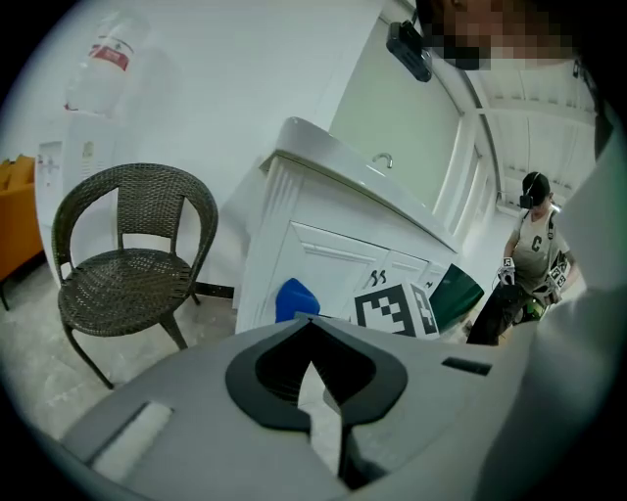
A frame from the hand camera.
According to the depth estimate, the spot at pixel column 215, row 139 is 18.7 inches from the camera.
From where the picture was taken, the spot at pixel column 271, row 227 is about 9.3 inches away.
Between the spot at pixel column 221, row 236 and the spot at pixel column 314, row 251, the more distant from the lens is the spot at pixel column 221, row 236.
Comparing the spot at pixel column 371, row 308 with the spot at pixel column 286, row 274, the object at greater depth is the spot at pixel column 286, row 274.
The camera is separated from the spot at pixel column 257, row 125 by 20.0 inches.
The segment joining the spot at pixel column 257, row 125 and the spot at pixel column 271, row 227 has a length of 23.1 inches.
